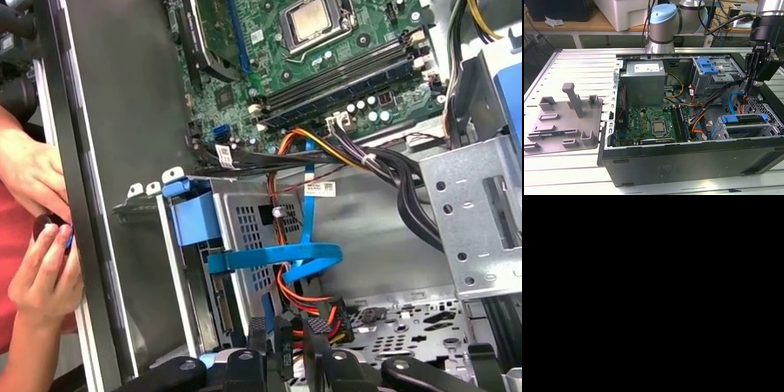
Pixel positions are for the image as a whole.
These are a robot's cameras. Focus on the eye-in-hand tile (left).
I'd like to know how much farther the surface at (376, 22) is than the disk at pixel (194, 220) from where the camera is. Report lengths in inches.
=> The gap is 3.4 inches.
Say whether the surface at (63, 322) sits closer to the lens than the surface at (88, 168) does. (Y/N)
=> N
I want to know how far the surface at (87, 349) is from the camera. Report lengths in inches.
=> It's about 19.9 inches away.
Depth comparison between the surface at (229, 133) and the surface at (134, 366): which is farther?
=> Looks like the surface at (229, 133).
Depth of the surface at (192, 239) from the viewer? Report lengths in inches.
=> Around 8.3 inches.
